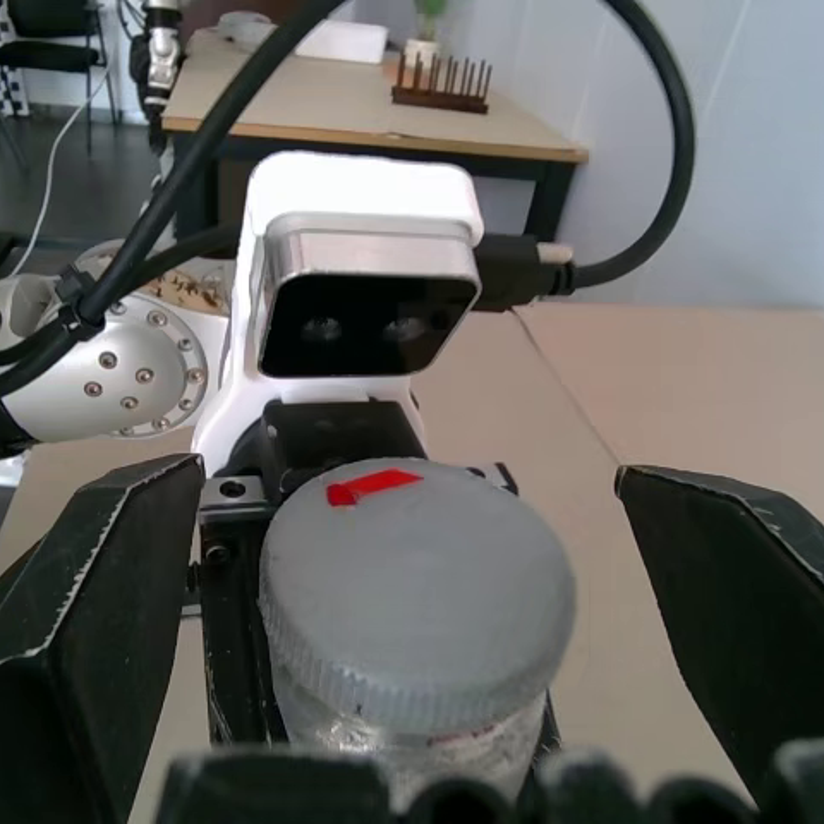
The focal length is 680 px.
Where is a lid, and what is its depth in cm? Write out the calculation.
Location: (414, 594)
Endpoints: (261, 563), (570, 631)
Span in the image = √((570 − 261)² + (631 − 563)²) = 316 px
Actual span ≈ 4.4 cm
Distance = focal length × actual span ÷ span in the image = 680 × 4.4 ÷ 316 = 9.5 cm
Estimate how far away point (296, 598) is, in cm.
9.2
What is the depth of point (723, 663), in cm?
7.8
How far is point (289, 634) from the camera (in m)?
0.090
